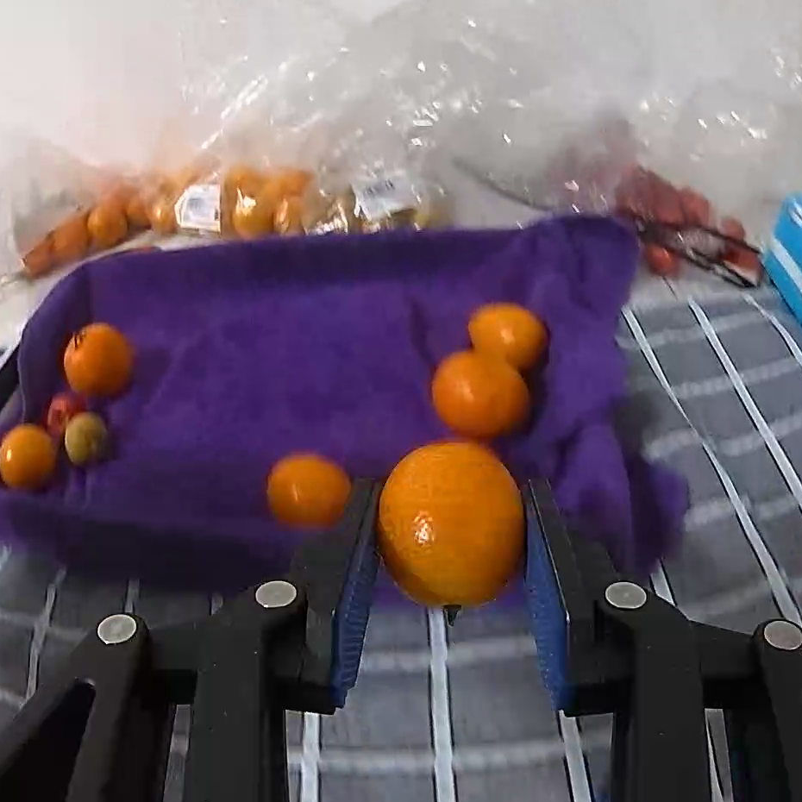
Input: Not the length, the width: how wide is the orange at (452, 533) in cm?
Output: 3.0 centimeters.
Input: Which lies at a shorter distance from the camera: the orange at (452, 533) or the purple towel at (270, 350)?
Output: The orange.
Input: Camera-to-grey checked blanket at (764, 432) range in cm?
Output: 22.1 centimeters.
